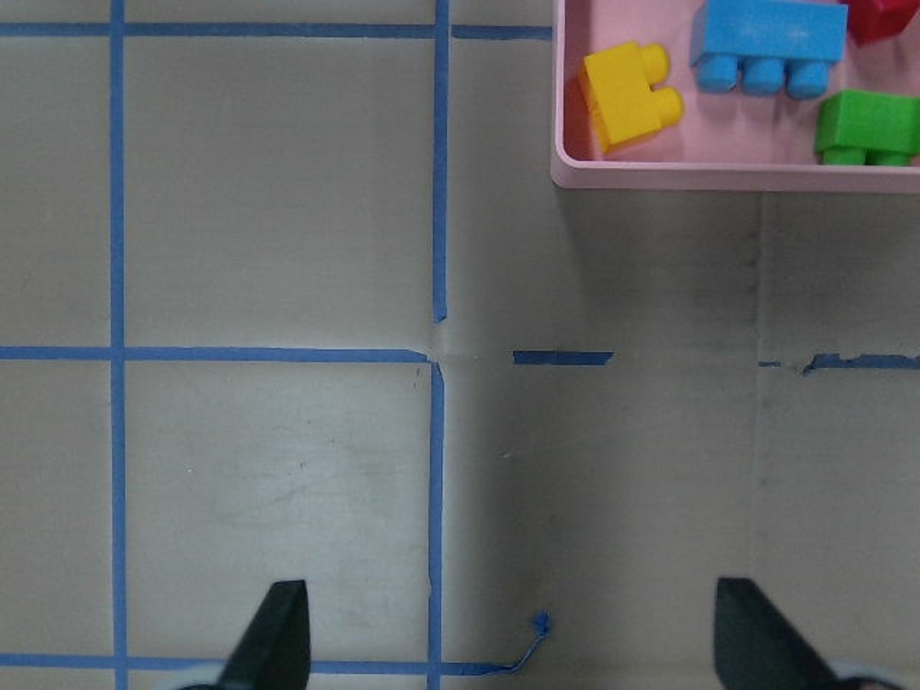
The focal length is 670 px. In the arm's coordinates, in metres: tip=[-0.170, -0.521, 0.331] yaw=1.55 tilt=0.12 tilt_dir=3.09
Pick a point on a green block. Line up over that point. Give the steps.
Green block: pixel (867, 128)
Going straight down, the gripper lands at: (483, 426)
Gap right in the image: about 0.266 m
Gap up in the image: about 0.203 m
Image right, in the arm's axes = (cos(yaw), sin(yaw)) = (cos(1.55), sin(1.55)) = (0.021, 1.000)
Image up, in the arm's axes = (-sin(yaw), cos(yaw)) = (-1.000, 0.021)
Move = gap right * image right + gap up * image up = 0.266 * (0.021, 1.000) + 0.203 * (-1.000, 0.021) = (-0.197, 0.270) m
New position = tip + move = (-0.170, -0.521) + (-0.197, 0.270) = (-0.367, -0.251) m
Distance to move = sqrt((-0.197)^2 + 0.270^2) = 0.334 m
Lined up already (within 0.02 m)? 0.334 >= 0.02, so no
